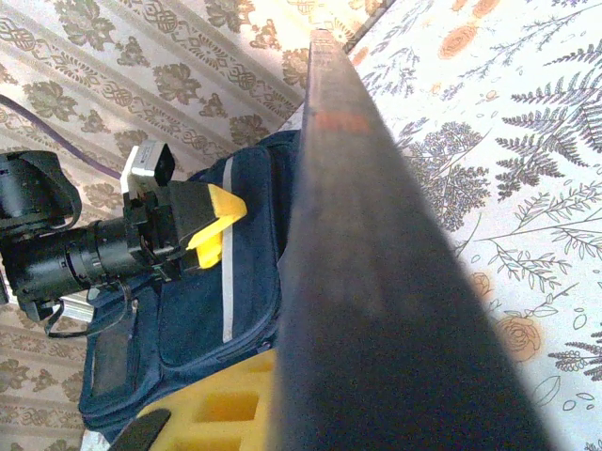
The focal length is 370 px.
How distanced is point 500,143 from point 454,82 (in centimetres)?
9.5

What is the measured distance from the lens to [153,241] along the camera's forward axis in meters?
0.30

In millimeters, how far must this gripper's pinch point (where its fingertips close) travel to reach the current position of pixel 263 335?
215

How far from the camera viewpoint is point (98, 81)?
0.55 m

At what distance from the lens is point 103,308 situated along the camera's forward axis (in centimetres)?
47.8

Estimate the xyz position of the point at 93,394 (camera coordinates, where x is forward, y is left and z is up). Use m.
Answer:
(0.403, 0.233, -0.188)

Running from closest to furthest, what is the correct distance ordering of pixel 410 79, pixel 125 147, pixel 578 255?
pixel 578 255 → pixel 410 79 → pixel 125 147

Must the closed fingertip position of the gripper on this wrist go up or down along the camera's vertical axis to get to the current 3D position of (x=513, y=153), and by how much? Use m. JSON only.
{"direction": "up", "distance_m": 0.087}

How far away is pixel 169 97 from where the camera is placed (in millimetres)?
578

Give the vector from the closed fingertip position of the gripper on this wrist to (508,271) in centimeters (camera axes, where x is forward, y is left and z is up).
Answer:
(13.6, -12.8, 0.7)

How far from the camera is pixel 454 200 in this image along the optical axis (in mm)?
282

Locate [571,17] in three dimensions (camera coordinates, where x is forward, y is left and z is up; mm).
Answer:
(269, -198, 154)

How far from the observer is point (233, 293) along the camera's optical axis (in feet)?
1.06

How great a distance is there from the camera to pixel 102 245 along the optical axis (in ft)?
1.00

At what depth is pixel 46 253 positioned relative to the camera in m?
0.30

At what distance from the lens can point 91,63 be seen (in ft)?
1.74

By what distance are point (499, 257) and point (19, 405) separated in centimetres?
91.9

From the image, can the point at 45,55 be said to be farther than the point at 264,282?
Yes

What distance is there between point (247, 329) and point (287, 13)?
0.44m

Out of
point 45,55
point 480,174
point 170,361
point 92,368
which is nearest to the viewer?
point 480,174

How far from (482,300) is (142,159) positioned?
1.050 feet

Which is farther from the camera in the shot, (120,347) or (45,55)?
(45,55)

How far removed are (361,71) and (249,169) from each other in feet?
0.67

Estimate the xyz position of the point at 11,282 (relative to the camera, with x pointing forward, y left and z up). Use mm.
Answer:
(293, 236, -46)

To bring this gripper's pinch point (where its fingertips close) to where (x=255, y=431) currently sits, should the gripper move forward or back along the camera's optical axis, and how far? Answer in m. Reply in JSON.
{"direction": "back", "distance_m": 0.035}

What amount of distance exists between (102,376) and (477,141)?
45.0 cm
